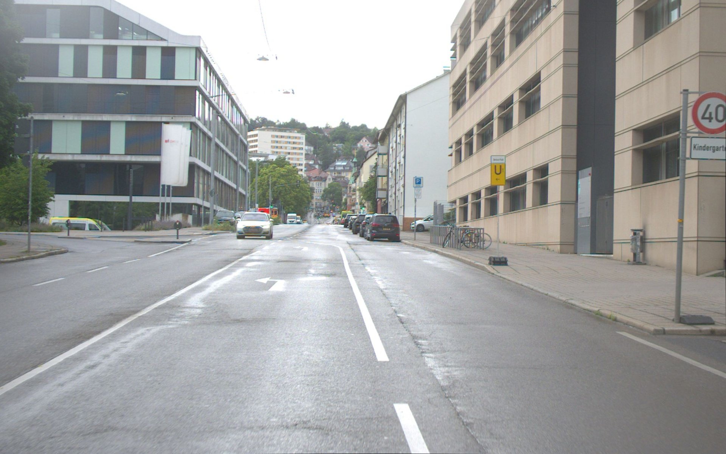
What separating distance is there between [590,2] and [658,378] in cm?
4078

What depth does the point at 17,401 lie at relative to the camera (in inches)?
397

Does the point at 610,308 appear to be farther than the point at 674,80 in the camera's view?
No

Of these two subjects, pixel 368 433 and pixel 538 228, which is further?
pixel 538 228

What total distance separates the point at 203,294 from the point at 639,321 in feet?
26.0

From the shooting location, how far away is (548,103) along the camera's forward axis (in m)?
63.4

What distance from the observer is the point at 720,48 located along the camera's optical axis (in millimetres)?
32219

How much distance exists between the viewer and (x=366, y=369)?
1237 cm

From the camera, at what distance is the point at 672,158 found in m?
38.1

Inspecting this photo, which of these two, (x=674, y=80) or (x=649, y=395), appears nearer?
(x=649, y=395)

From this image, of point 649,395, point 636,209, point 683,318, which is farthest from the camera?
point 636,209

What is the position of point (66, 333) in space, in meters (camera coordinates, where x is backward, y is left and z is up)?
(-15.59, 3.53, -1.32)

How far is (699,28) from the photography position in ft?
109

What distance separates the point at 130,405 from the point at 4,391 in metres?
1.31

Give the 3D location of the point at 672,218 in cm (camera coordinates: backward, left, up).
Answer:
(-3570, -859, 12)

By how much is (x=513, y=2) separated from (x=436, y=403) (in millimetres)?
62575

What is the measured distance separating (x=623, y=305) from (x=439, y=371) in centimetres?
1036

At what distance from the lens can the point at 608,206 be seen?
1846 inches

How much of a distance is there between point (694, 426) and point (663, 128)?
99.9 feet

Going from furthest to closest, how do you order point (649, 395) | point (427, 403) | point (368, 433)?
point (649, 395), point (427, 403), point (368, 433)

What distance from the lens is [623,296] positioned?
2433 cm

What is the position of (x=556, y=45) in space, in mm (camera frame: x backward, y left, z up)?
(-56280, -8507, 7623)

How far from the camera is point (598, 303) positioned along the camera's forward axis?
2215cm
